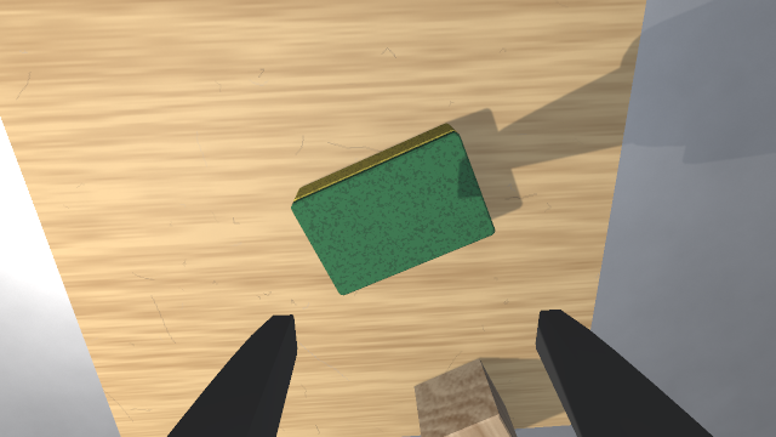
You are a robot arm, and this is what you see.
The block seen at column 462, row 404 — how much sideways and how much up or down to line up? No need to be exact. Tell me briefly.
Go 4 centimeters right and 13 centimeters down.
Find the gripper-frame vertical offset from the pointing axis to pixel column 102, row 193. No need to be exact. Tell me briefly.
A correction of 1 centimeter up.
What is the projected distance from the fingertips to the block seen at column 462, row 404 along the approach direction? No need to be exact. Tell me briefly.
Around 10 centimeters forward.
